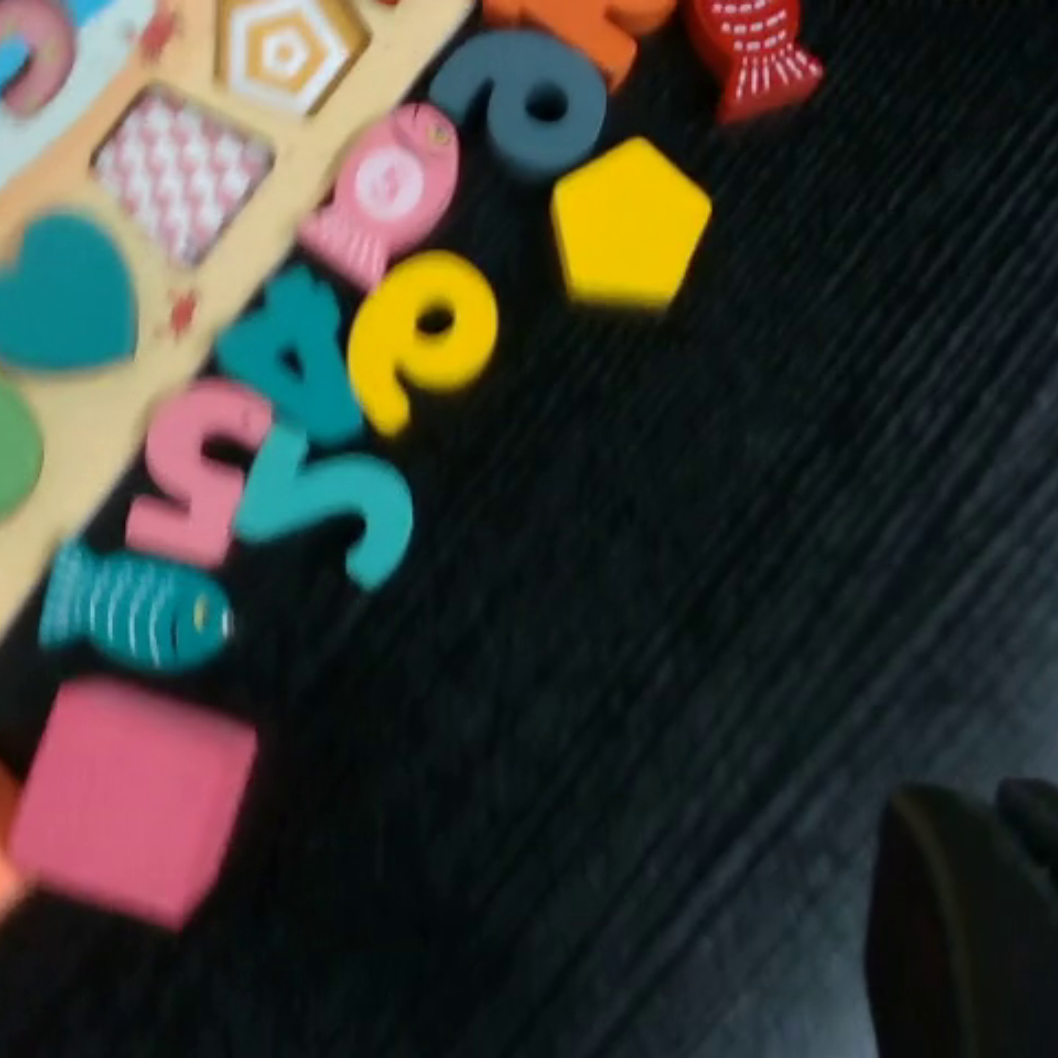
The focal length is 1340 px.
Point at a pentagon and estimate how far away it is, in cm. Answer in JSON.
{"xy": [631, 221], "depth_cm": 29.5}
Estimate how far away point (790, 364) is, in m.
0.297
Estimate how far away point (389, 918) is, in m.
0.288
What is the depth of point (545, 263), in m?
0.300
